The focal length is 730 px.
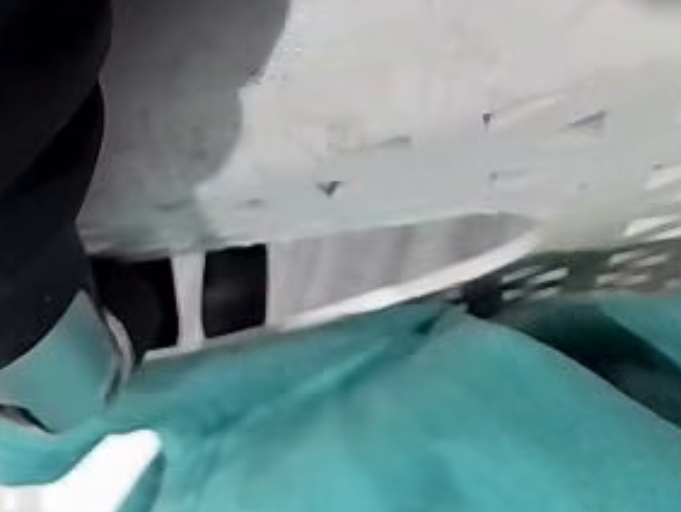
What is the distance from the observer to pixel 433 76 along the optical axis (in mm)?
79

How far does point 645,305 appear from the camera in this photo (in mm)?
148

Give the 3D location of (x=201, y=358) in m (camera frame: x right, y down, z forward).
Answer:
(-0.026, 0.019, 0.134)

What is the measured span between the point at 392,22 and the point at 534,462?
2.98 inches

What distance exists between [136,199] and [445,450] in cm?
6.8

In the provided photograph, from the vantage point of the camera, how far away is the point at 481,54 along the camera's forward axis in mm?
80

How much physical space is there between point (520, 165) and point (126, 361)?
6.1 cm

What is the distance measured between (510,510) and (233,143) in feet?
0.250

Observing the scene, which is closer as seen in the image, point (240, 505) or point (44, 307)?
point (44, 307)

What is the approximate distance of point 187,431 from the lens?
0.464 feet

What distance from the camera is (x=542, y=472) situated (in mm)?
120

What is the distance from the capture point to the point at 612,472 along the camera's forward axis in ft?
0.391

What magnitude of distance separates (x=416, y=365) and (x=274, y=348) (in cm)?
2.6

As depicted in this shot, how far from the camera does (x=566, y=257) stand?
0.150m

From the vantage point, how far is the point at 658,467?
0.120 metres

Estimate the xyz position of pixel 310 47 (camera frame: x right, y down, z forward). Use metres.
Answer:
(-0.003, -0.021, 0.075)

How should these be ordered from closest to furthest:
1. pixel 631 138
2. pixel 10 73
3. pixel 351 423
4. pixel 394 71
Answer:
pixel 10 73, pixel 394 71, pixel 631 138, pixel 351 423

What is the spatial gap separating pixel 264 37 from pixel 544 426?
0.260ft

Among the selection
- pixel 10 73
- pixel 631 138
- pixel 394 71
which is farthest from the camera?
pixel 631 138

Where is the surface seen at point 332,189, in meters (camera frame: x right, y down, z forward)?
(-0.001, -0.008, 0.091)

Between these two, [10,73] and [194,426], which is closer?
[10,73]

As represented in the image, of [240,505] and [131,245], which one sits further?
[240,505]

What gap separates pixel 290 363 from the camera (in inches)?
5.41
